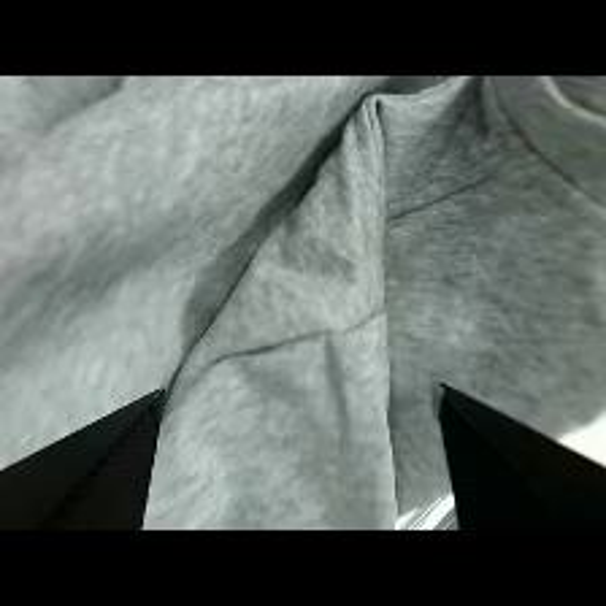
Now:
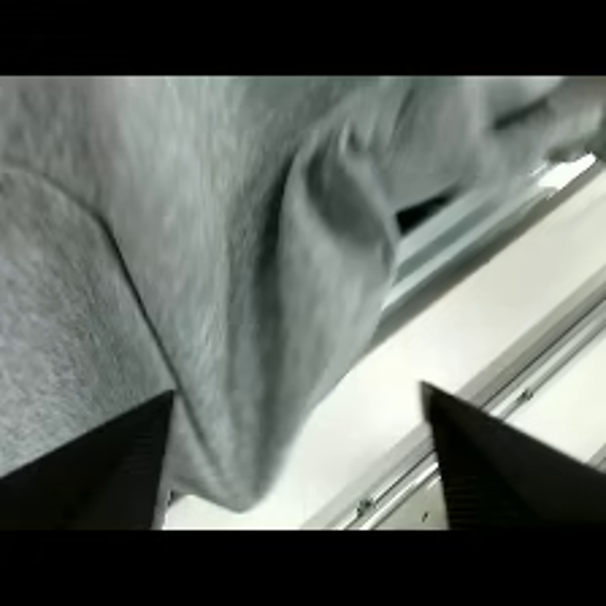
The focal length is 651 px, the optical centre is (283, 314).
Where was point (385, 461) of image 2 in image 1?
out of view
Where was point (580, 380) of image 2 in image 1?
out of view
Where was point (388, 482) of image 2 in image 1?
out of view
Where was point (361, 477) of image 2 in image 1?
out of view
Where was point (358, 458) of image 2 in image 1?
out of view
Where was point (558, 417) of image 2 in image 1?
out of view
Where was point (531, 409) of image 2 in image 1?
out of view
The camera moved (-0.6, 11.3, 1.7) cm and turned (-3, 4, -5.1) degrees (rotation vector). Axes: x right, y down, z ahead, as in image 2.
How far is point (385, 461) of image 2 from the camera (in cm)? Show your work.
In image 1: out of view, so can't triangulate
Depth by eye ~ 37.0 cm
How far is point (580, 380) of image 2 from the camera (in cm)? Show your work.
In image 1: out of view, so can't triangulate
Depth by eye ~ 43.4 cm
